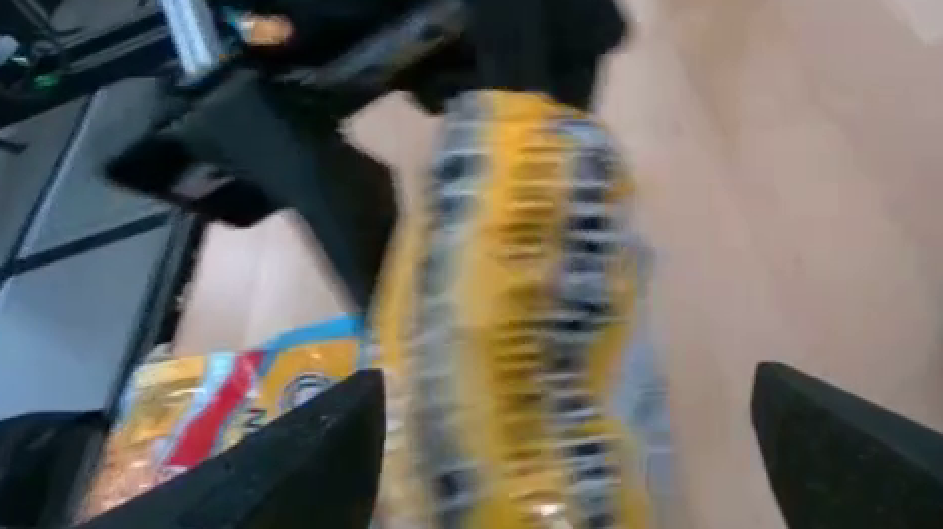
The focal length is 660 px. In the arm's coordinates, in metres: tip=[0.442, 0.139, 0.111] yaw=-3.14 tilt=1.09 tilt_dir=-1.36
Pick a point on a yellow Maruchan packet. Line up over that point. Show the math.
Yellow Maruchan packet: pixel (501, 421)
Spot straight below the gripper: (572, 400)
Offset right in the picture ~ -0.009 m
Offset up in the picture ~ -0.006 m
Picture right, in the arm's axes = (cos(yaw), sin(yaw)) = (cos(-3.14), sin(-3.14)) = (-1.000, -0.002)
Picture up, in the arm's axes = (-sin(yaw), cos(yaw)) = (0.002, -1.000)
Move = offset right * picture right + offset up * picture up = -0.009 * (-1.000, -0.002) + (-0.006) * (0.002, -1.000) = (0.009, 0.006) m
Target = tip + move = (0.442, 0.139) + (0.009, 0.006) = (0.451, 0.145) m
Distance to move = sqrt(0.009**2 + 0.006**2) = 0.011 m
Lined up to begin with (within 0.02 m)? 0.011 < 0.02, so yes
